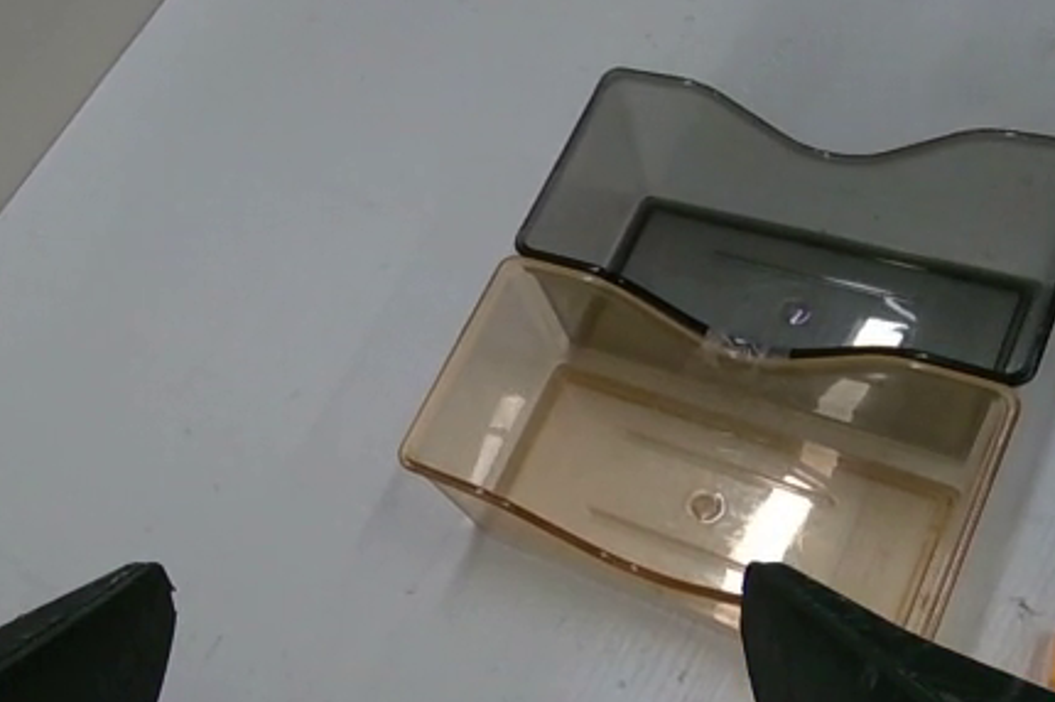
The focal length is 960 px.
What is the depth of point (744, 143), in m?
0.33
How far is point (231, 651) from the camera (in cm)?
36.3
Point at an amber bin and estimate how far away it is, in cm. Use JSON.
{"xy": [671, 455], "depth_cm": 34.0}
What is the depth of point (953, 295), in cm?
33.1
